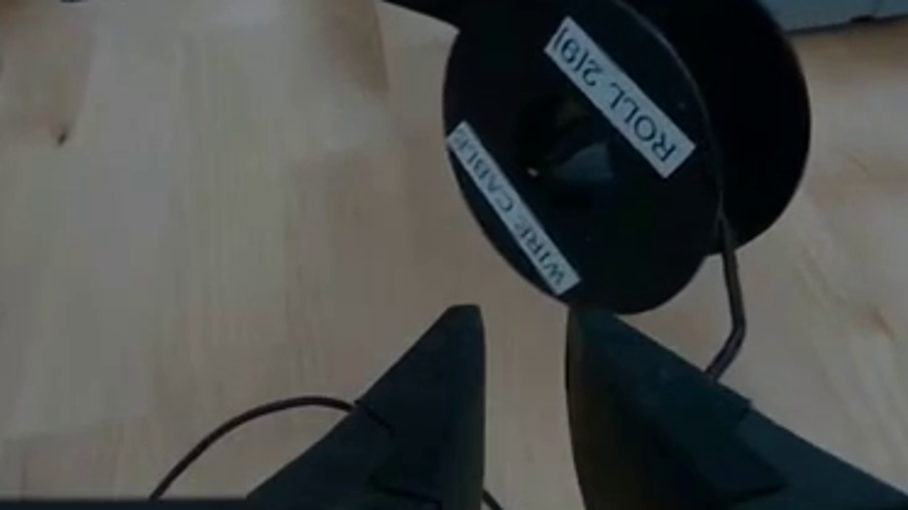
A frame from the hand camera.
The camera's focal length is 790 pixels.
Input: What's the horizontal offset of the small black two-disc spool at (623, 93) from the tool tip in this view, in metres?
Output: Looks like 0.020 metres to the right.
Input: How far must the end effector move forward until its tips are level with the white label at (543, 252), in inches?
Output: Around 2.2 inches forward.
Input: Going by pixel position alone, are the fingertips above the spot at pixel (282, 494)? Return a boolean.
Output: True.
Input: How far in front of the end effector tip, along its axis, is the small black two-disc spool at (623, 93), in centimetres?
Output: The small black two-disc spool at (623, 93) is 4.1 centimetres ahead.
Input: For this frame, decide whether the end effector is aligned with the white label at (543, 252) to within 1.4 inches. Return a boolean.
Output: true
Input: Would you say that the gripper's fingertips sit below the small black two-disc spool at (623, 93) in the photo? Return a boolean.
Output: True.
